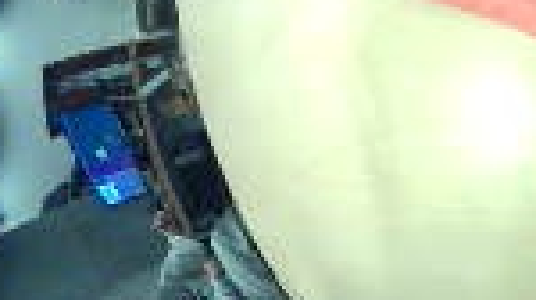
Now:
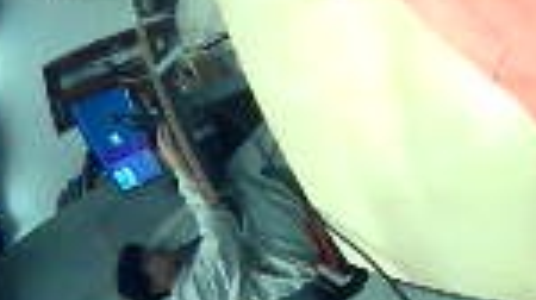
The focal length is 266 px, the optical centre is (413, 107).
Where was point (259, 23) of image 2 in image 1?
[210, 67]
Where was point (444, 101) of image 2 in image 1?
[380, 198]
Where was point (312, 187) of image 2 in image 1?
[265, 247]
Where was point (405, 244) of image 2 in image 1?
out of view
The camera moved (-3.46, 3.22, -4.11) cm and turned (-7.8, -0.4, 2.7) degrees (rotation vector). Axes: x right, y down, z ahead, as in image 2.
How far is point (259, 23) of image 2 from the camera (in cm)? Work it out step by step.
Match in image 1: (210, 67)
Lens distortion: too large to triangulate
Depth ≈ 26.4 cm
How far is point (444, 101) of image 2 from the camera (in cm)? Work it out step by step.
Match in image 1: (380, 198)
Lens distortion: small
Without the rotation = (380, 198) rotated by (7.8, 0.4, -2.7) degrees = (386, 160)
Shift in y = 160 - 101 = 59 px
Pixels from centre = 160 - 107 = 53 px
Depth = (focal length · move down - pixels from centre · move ahead) / shift = (266 · 3.22 - 53 · (-4.11)) / 59 = (856.52 - (-217.83)) / 59 = 1074.35 / 59 = 18.2 cm
